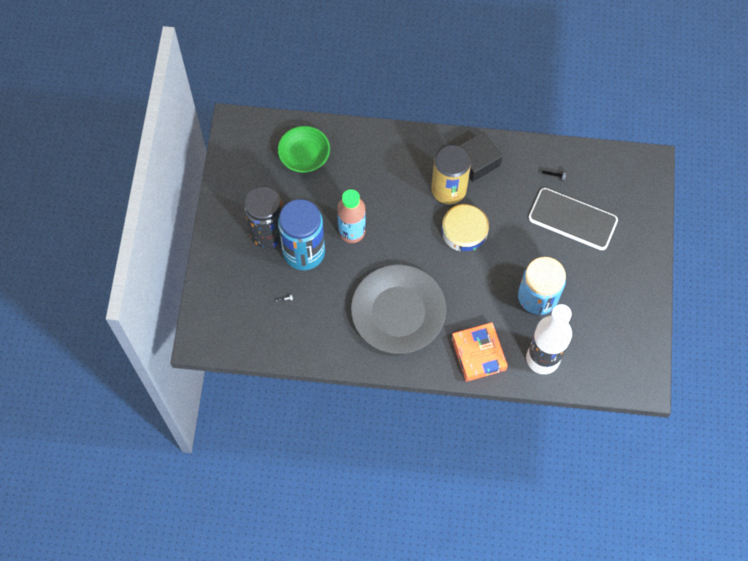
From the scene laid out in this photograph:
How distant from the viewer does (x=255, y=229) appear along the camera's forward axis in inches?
87.22

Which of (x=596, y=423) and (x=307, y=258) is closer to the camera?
(x=307, y=258)

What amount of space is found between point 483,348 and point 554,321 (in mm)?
216

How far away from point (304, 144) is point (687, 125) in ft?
3.94

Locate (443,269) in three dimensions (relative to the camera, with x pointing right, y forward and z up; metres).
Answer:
(0.128, 2.279, 0.019)

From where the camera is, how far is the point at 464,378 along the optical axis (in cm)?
220.0

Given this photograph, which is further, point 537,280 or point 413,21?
point 413,21

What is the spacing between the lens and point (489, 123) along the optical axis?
3.13 meters

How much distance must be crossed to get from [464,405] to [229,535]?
1.993 ft

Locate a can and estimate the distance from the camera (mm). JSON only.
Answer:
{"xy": [451, 174], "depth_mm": 2215}

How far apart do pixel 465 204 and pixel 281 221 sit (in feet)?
1.19

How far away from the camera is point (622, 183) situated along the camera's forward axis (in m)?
2.35

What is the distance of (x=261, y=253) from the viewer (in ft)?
7.51

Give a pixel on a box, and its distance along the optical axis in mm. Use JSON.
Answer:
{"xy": [479, 351], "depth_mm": 2191}

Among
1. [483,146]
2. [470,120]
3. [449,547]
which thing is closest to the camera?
[483,146]

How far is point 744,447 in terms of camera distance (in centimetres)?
282.1

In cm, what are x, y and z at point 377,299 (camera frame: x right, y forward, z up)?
(0.6, 225.2, -3.5)

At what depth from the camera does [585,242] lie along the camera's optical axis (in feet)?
7.52

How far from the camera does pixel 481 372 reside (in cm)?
217.7
